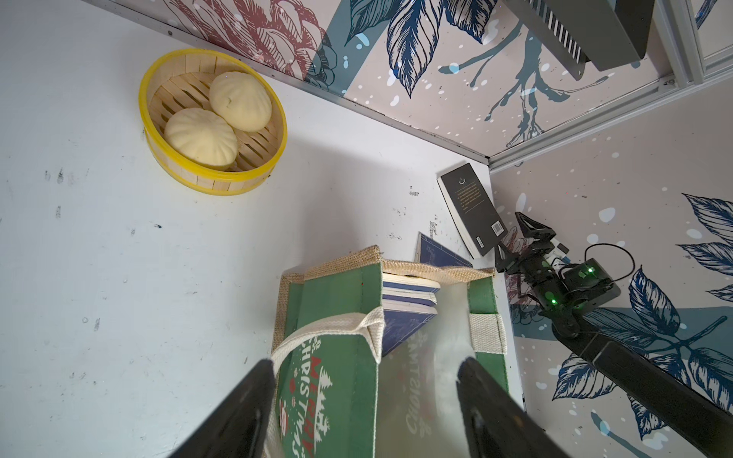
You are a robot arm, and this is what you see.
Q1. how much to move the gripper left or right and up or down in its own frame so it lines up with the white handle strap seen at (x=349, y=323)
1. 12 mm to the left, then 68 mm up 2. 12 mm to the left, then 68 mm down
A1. 2

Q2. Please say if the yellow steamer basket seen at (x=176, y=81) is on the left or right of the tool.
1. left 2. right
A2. 1

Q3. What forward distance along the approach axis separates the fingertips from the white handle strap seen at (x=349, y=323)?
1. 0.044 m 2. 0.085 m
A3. 2

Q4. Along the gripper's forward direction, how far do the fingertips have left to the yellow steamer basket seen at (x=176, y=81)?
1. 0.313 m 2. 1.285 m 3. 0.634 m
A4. 1

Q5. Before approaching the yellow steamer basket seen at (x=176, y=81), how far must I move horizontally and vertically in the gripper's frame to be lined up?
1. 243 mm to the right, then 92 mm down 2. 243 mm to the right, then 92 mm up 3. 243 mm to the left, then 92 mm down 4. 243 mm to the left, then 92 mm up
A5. 4

